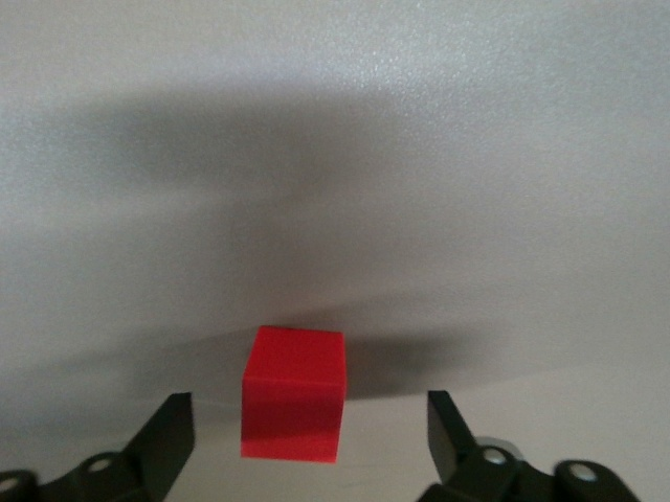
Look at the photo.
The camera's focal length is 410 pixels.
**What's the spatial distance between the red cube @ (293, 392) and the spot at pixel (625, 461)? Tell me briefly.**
About 17.0 centimetres apart.

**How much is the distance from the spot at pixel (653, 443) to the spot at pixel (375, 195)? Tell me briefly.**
Roughly 17.9 centimetres.

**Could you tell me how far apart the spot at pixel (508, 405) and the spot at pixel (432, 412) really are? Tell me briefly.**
Around 6.1 centimetres, point to point.

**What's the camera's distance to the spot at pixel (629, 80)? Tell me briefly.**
The camera is 13.7 centimetres from the spot at pixel (629, 80).

